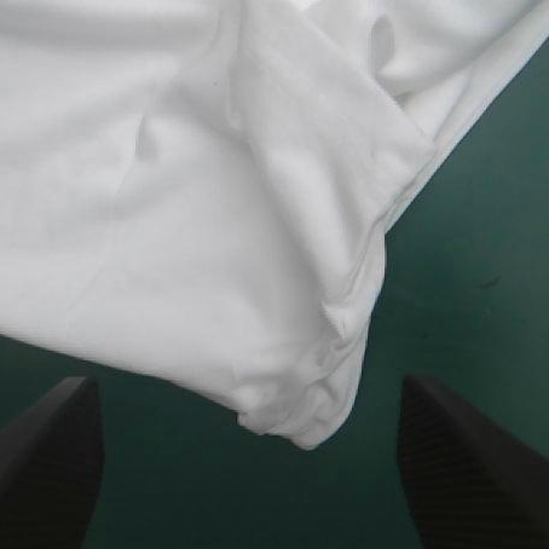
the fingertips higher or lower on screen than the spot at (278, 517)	Higher.
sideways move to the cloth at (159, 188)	4 centimetres to the left.
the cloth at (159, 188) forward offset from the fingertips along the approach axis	16 centimetres.
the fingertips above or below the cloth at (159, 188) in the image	Below.
